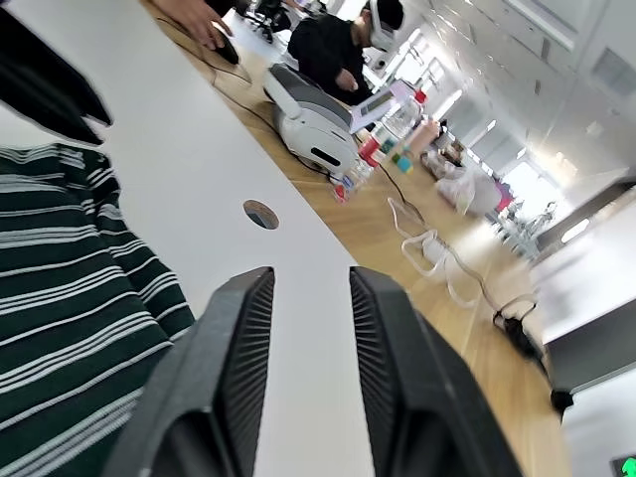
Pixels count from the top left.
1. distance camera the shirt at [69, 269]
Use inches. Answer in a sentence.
The shirt at [69, 269] appears at a camera distance of 7.6 inches.
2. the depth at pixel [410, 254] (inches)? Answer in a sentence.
In camera coordinates, pixel [410, 254] has a depth of 24.0 inches.
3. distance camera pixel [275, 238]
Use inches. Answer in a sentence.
In camera coordinates, pixel [275, 238] has a depth of 14.3 inches.
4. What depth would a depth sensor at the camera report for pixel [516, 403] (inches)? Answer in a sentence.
The distance from the camera to pixel [516, 403] is 18.4 inches.
